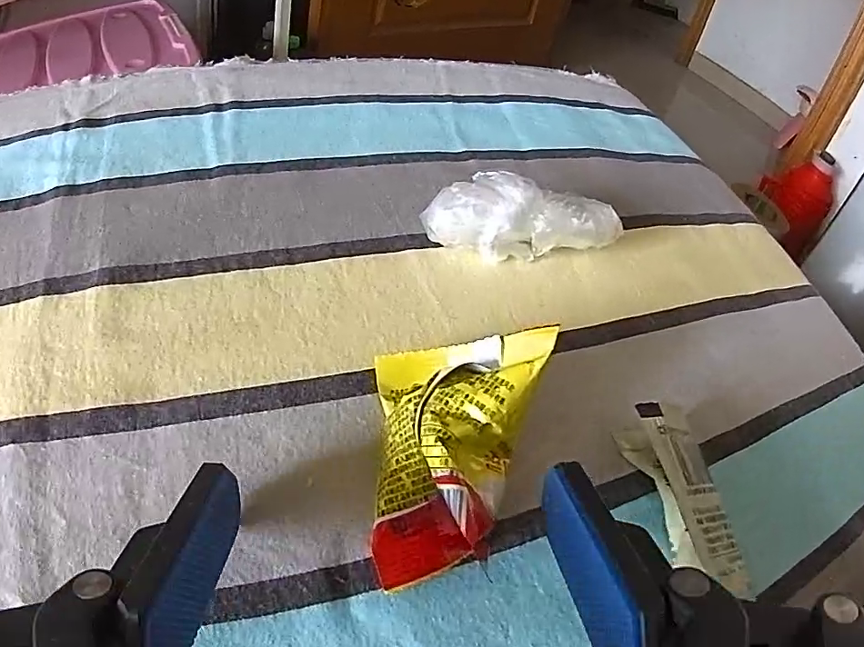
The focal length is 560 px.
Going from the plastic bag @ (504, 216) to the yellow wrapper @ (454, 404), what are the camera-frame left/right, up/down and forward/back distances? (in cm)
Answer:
2.2 cm left, 5.3 cm down and 5.2 cm back
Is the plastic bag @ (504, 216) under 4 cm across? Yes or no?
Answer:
yes
